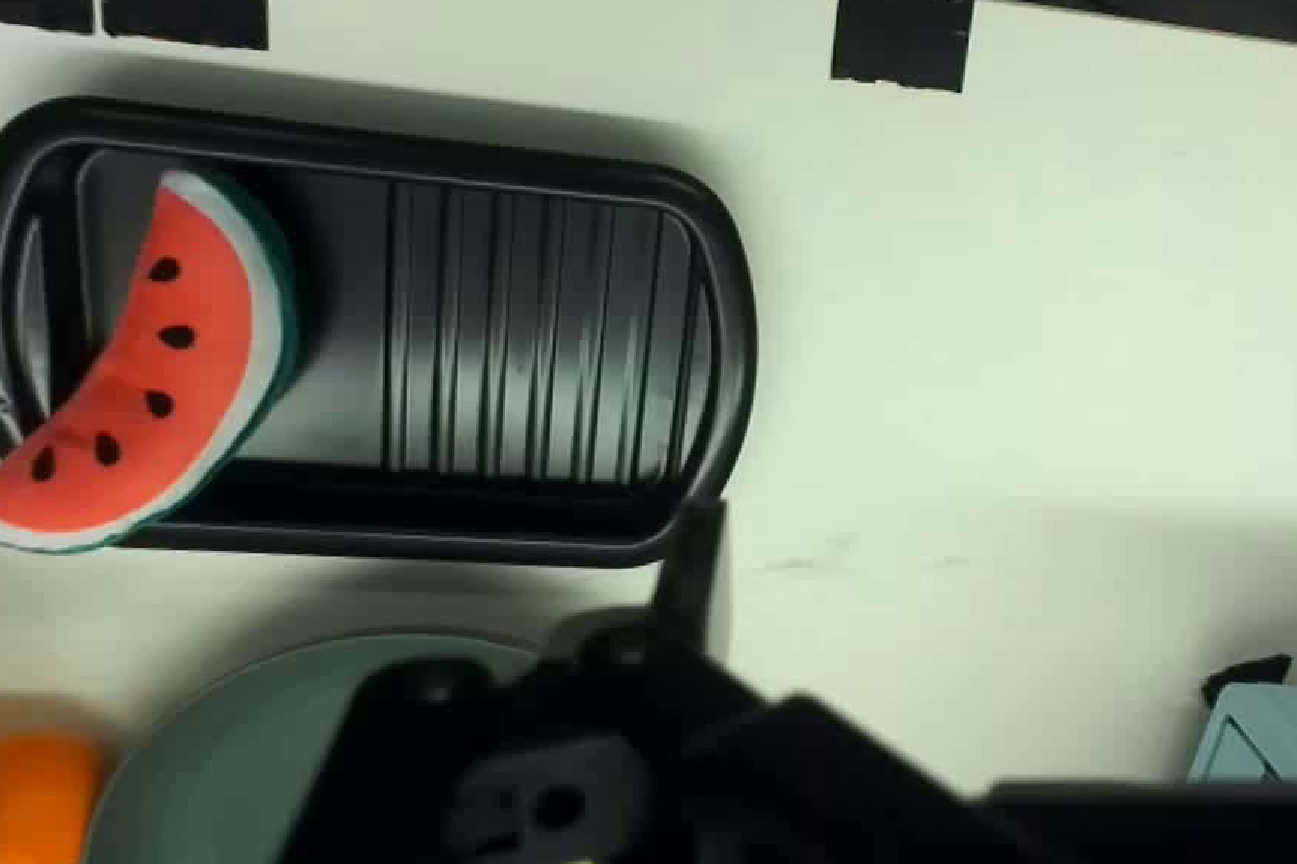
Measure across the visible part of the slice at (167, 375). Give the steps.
Real size ≈ 12.4 cm
Edge pixels: (62, 551), (265, 213)
Apparent size = √((265 − 62)² + (551 − 213)²) = 394 px
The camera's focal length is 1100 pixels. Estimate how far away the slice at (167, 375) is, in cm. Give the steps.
Distance = focal length × real size ÷ apparent size = 1100 × 12.4 ÷ 394 = 34.6 cm
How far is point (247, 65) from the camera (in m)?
0.363
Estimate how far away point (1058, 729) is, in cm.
51.4
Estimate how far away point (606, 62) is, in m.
0.379
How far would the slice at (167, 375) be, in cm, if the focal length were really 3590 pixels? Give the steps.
Distance = focal length × real size ÷ apparent size = 3590 × 12.4 ÷ 394 = 113.0 cm
